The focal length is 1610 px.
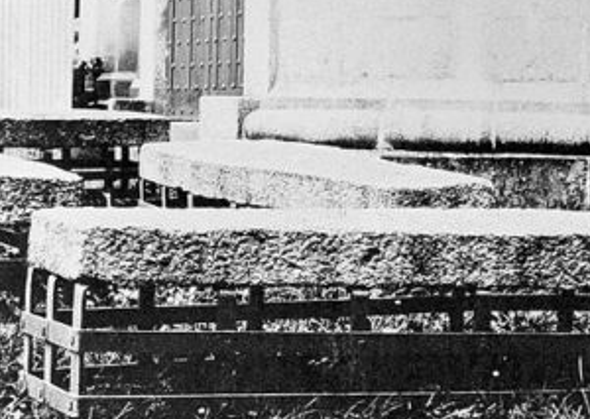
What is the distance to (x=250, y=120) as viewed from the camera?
8978 mm

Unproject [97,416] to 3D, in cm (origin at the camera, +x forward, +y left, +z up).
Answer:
(482, 59, -62)

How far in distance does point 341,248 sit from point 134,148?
6.92m

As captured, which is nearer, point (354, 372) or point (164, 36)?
point (354, 372)

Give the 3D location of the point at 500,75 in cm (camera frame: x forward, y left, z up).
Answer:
(814, -104, 67)

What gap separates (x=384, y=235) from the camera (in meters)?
4.95

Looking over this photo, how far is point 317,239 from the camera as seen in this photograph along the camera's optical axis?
16.1 feet

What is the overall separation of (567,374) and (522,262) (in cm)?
44

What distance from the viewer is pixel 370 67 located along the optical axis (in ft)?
27.4

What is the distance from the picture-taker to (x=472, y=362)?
515 cm

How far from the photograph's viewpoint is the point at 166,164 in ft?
27.9

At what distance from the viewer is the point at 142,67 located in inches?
523

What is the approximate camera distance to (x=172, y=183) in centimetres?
846

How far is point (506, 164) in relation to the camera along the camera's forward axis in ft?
26.6

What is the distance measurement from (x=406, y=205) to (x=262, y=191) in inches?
46.9

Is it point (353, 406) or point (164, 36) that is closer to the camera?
point (353, 406)

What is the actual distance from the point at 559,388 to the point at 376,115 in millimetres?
3276

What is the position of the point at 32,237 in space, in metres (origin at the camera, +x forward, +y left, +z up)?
(5.15, 0.84, -0.09)

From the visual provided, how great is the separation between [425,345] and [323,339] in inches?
13.6

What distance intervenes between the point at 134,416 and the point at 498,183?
12.2 feet
